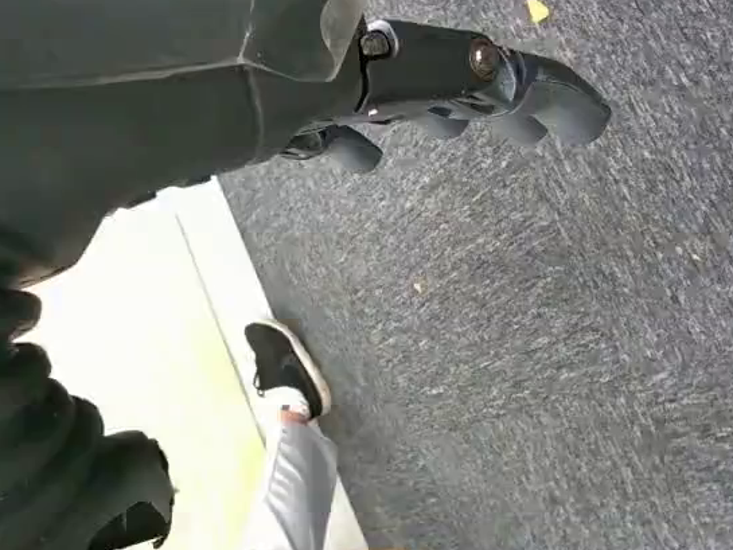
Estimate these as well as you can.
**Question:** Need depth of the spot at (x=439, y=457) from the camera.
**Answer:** Judging by eye, the spot at (x=439, y=457) is 858 millimeters from the camera.

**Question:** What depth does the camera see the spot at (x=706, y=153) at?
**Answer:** In camera coordinates, the spot at (x=706, y=153) has a depth of 476 millimeters.

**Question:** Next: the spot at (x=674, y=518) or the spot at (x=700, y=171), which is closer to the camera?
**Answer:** Out of the spot at (x=674, y=518) and the spot at (x=700, y=171), closest to the camera is the spot at (x=700, y=171).

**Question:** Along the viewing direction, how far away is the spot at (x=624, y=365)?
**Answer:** Looking through the camera, the spot at (x=624, y=365) is about 583 millimeters away.

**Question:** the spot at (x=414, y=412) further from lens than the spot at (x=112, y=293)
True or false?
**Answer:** False

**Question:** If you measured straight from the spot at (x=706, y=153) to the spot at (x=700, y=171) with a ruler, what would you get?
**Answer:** distance from the spot at (x=706, y=153) to the spot at (x=700, y=171) is roughly 16 millimeters

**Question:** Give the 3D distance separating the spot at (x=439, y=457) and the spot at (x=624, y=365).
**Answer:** The estimated distance from the spot at (x=624, y=365) to the spot at (x=439, y=457) is 364 millimeters.

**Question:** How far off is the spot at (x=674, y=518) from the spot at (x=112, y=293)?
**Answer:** Measured in 3D, the distance from the spot at (x=112, y=293) to the spot at (x=674, y=518) is 968 millimeters.

